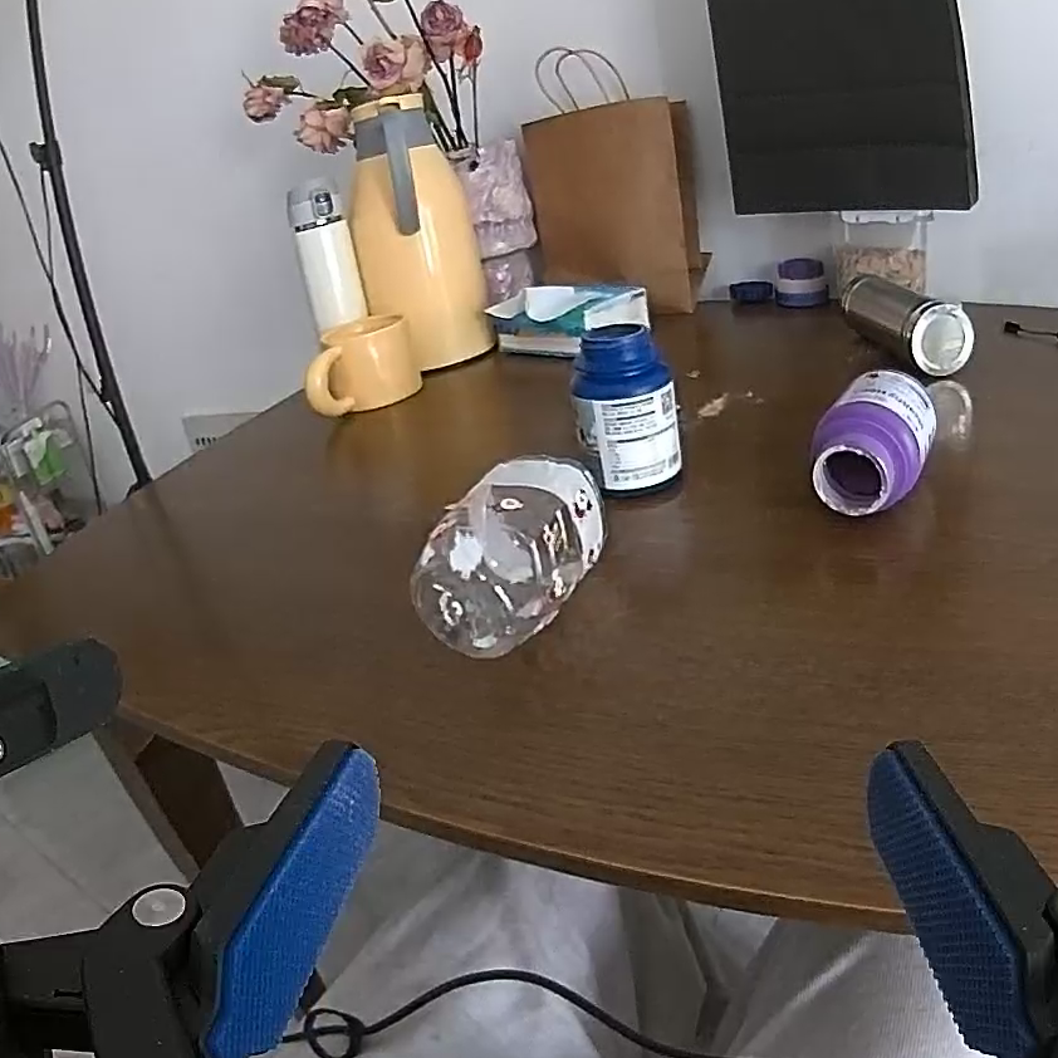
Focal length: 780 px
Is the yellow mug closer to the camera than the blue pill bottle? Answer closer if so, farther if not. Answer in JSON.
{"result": "farther"}
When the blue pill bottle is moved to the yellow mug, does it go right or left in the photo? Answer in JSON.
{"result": "left"}
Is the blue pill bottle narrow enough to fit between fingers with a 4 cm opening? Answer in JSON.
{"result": false}
